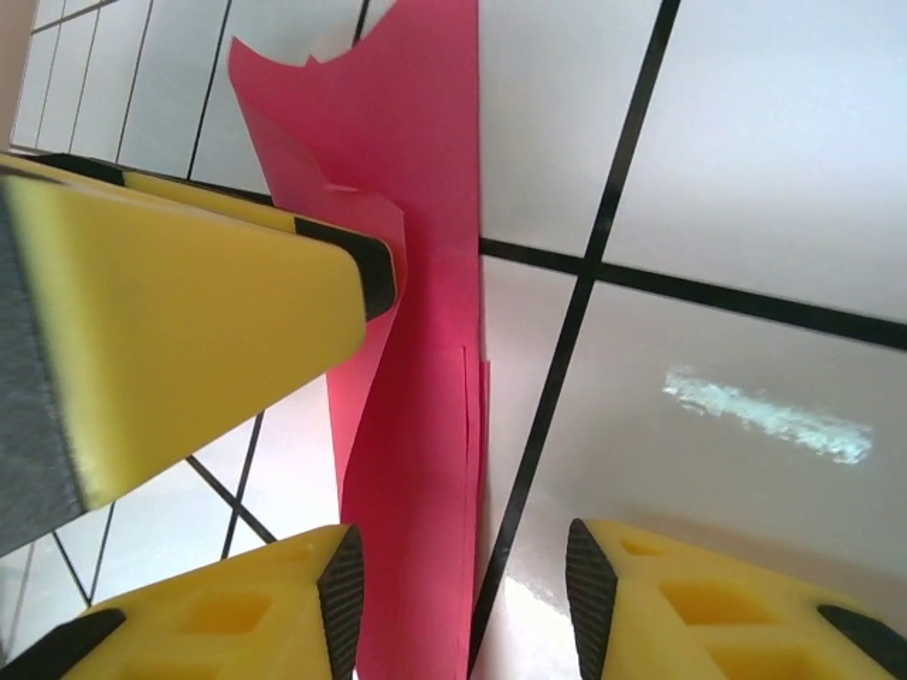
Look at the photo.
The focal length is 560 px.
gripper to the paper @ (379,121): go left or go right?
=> Left
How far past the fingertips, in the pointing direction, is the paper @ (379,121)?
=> 0.100 m
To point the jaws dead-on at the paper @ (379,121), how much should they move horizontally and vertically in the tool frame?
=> 0.023 m to the left and 0.059 m up
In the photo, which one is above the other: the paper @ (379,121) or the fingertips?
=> The paper @ (379,121)
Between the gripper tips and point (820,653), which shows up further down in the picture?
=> Point (820,653)
